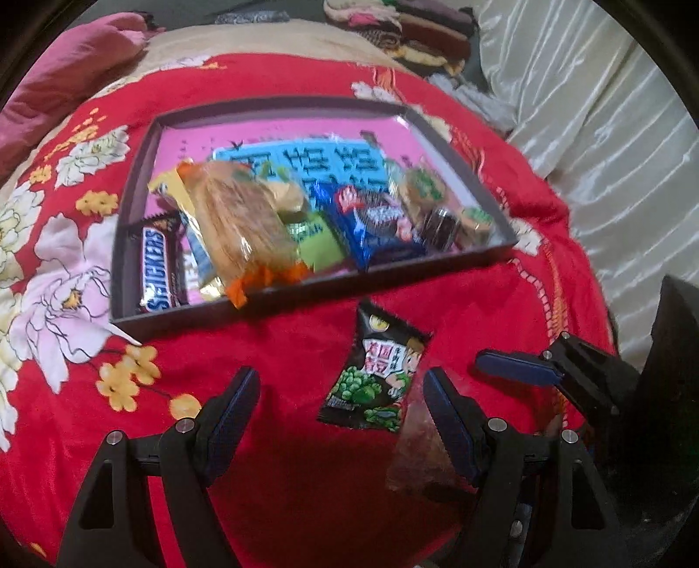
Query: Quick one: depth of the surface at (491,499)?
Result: approx. 0.044 m
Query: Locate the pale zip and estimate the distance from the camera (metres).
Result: not in view
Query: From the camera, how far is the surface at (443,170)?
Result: approx. 0.256 m
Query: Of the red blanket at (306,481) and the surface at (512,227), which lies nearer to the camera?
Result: the red blanket at (306,481)
